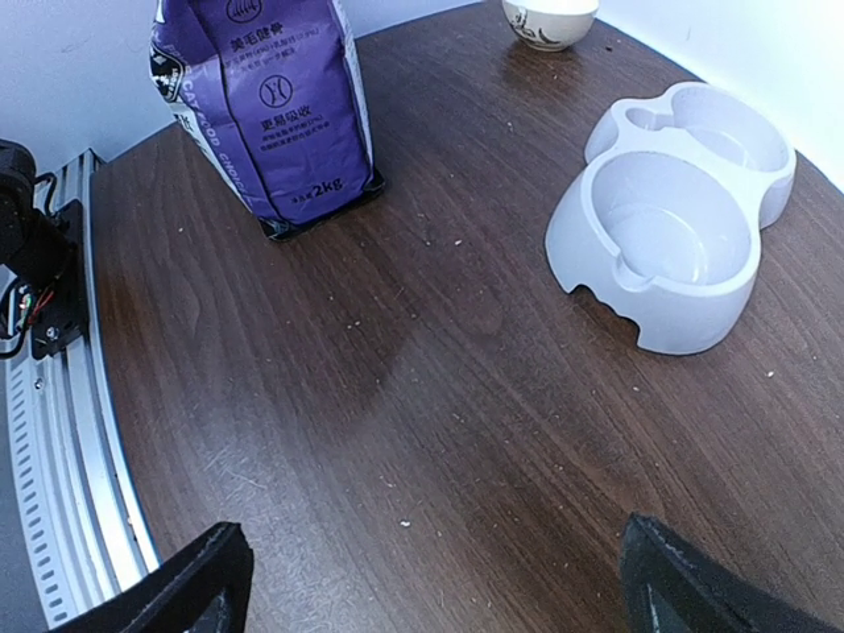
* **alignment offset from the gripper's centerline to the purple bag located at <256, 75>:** 11cm left; 13cm up.
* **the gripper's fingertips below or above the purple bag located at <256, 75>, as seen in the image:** Below.
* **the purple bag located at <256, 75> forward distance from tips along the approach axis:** 21cm.
